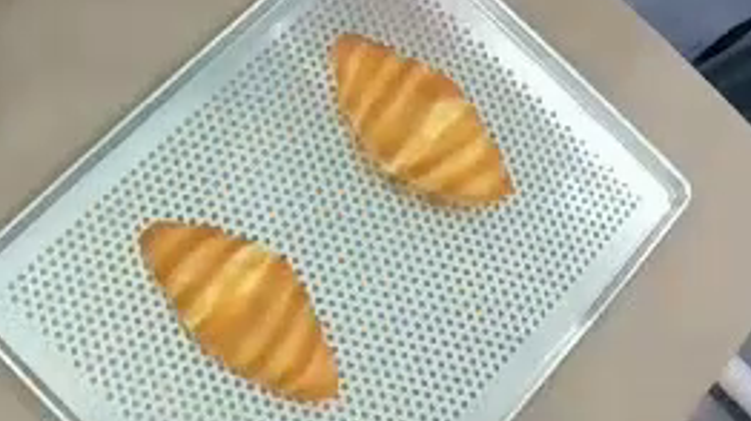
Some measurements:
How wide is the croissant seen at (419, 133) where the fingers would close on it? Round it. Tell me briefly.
For the croissant seen at (419, 133), the width is 7 centimetres.

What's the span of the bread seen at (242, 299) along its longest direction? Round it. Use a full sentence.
Measured along its longest side, the bread seen at (242, 299) is about 12 centimetres.

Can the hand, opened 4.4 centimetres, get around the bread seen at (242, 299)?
no

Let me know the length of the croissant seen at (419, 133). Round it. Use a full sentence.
Based on the photo, the length of the croissant seen at (419, 133) is estimated at 14 centimetres.

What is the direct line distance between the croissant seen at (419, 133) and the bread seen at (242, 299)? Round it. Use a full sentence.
Going straight from the croissant seen at (419, 133) to the bread seen at (242, 299) covers 15 centimetres.

